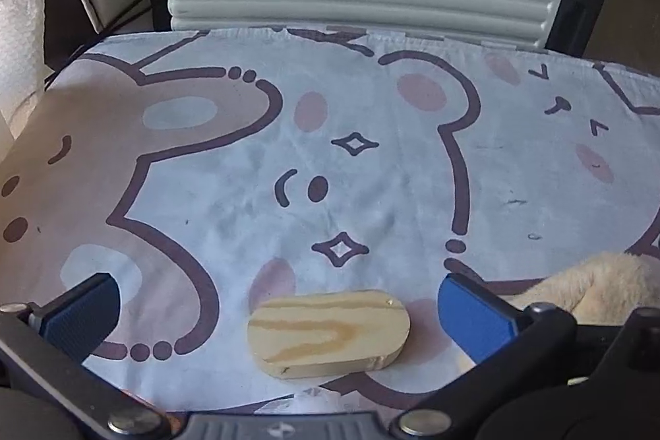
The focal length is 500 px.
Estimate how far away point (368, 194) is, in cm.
36.1
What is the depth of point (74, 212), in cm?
35.9
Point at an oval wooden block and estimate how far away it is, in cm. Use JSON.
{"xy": [330, 332], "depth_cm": 26.7}
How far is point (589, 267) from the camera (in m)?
0.246
